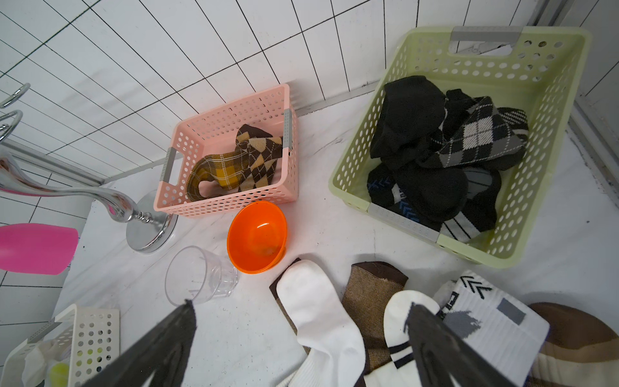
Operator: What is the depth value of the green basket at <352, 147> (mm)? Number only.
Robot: 322
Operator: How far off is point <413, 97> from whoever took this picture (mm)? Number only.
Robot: 298
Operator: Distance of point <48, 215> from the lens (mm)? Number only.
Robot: 630
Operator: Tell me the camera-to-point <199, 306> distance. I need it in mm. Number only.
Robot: 408
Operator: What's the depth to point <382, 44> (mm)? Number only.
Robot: 399
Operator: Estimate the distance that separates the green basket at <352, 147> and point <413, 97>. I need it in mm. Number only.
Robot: 102
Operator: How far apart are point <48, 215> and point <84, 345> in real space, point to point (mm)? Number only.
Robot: 465
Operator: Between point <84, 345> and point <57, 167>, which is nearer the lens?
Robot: point <84, 345>
